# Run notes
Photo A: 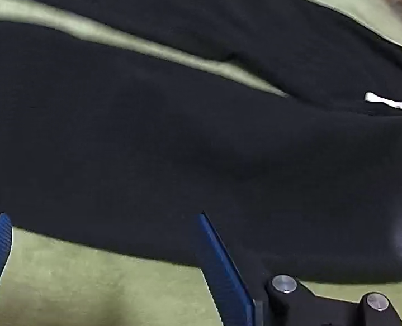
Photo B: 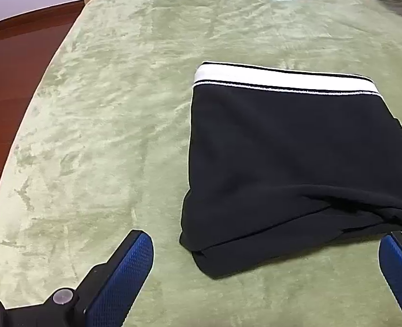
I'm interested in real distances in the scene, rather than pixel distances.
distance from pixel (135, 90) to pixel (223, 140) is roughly 24.0 cm
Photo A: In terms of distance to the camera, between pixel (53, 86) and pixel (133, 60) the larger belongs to pixel (133, 60).
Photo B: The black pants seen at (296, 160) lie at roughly 36.2 cm from the camera.
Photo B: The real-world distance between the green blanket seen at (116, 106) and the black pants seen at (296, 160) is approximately 32.9 cm.
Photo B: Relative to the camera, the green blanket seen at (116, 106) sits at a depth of 51.7 cm.
